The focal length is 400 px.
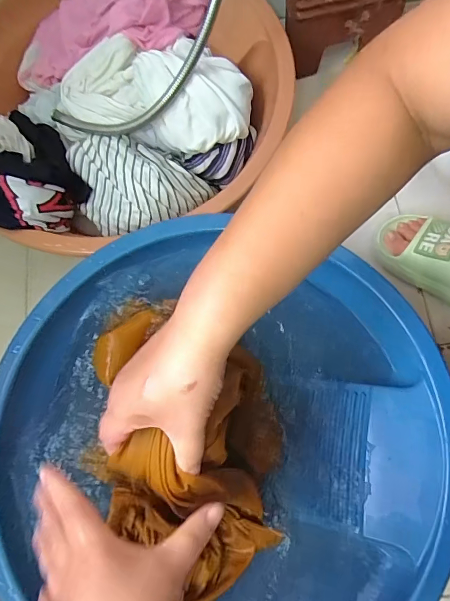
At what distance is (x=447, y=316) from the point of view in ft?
1.872

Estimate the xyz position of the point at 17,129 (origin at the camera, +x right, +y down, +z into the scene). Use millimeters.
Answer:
(-285, -236, 568)

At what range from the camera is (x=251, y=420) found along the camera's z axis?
442 mm

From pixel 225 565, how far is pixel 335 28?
77.3 cm

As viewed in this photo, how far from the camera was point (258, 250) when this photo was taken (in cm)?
24.5

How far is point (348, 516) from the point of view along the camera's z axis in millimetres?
410

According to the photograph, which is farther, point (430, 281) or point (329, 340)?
point (430, 281)

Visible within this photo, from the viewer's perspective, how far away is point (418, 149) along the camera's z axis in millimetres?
248

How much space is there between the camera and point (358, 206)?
25.0cm

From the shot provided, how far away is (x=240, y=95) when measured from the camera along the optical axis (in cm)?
51.2

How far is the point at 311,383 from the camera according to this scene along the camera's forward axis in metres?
0.454

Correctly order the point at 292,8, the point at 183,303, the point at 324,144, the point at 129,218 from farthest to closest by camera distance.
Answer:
the point at 292,8 > the point at 129,218 > the point at 183,303 > the point at 324,144

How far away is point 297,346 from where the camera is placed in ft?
1.544

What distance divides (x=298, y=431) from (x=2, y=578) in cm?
32.3

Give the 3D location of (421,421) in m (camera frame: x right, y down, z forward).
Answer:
(0.211, 0.129, 0.416)

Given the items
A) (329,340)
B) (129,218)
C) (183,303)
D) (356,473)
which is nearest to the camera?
(183,303)

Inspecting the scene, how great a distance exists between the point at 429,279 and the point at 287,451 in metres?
0.326

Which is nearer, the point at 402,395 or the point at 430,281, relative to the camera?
the point at 402,395

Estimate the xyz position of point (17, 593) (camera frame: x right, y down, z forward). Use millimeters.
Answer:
(-197, 279, 393)

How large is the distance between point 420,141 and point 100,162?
41.4 cm

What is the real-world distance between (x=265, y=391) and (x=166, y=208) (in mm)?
271

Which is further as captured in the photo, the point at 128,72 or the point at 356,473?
the point at 128,72

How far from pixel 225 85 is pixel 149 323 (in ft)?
1.035
